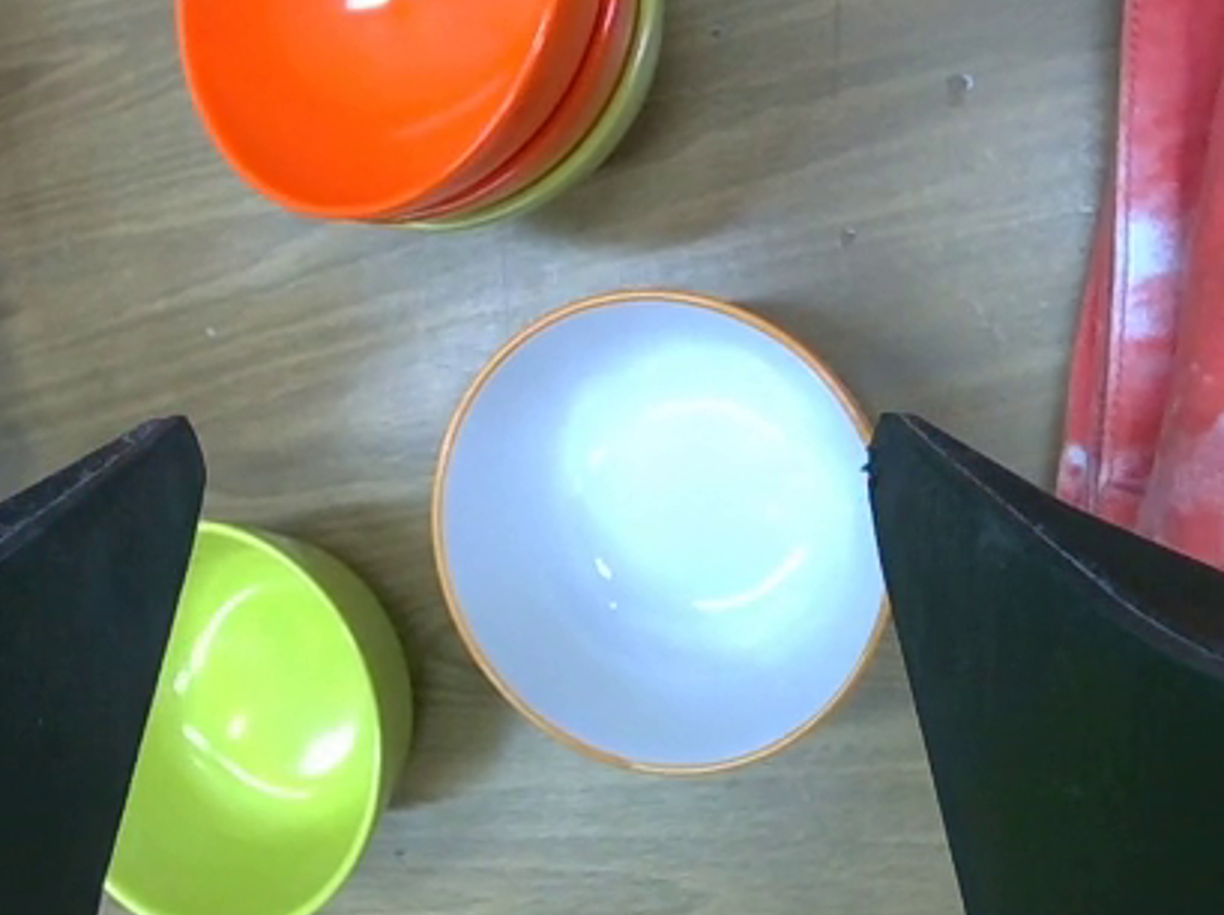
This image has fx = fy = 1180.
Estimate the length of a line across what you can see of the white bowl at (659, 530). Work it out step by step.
True size ≈ 11.1 cm
Edges: (632, 294), (680, 773)
Apparent size = √((680 - 632)² + (773 - 294)²) = 481 px
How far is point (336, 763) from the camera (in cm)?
35.2
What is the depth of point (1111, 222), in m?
0.265
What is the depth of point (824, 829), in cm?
30.9
